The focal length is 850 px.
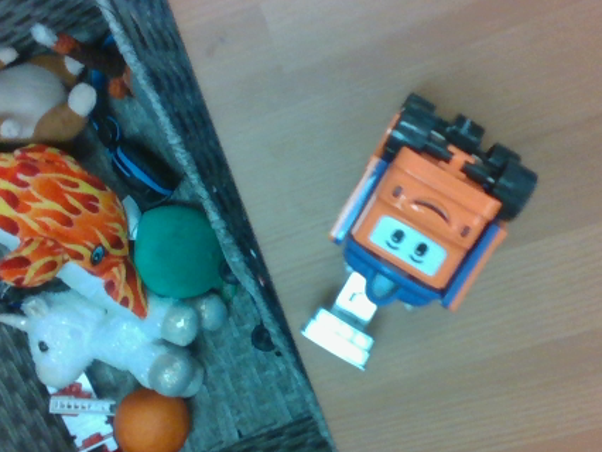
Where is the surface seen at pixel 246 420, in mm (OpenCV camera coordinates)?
(-56, 202, 883)

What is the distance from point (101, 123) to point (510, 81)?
0.52 meters

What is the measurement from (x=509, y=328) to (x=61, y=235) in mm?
471

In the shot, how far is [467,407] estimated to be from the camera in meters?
0.41

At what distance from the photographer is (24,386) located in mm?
851

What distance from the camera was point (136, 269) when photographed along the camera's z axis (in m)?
0.80

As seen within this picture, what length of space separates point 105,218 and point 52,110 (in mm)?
105

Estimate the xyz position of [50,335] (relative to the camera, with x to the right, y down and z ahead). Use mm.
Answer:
(-246, 107, 836)

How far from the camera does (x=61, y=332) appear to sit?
83.5 centimetres

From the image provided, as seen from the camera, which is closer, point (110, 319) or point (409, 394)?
point (409, 394)

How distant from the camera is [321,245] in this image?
0.39 m

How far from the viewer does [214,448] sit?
0.90 m

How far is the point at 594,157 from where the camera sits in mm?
369

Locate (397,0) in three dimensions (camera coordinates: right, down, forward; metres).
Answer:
(0.040, -0.094, 0.360)

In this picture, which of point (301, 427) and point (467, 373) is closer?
point (467, 373)

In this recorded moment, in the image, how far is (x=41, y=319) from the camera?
32.96 inches

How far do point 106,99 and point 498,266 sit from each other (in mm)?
519

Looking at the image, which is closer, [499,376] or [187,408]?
[499,376]

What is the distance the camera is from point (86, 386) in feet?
2.89

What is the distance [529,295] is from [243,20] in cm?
17.6

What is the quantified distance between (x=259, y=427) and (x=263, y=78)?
0.58 m
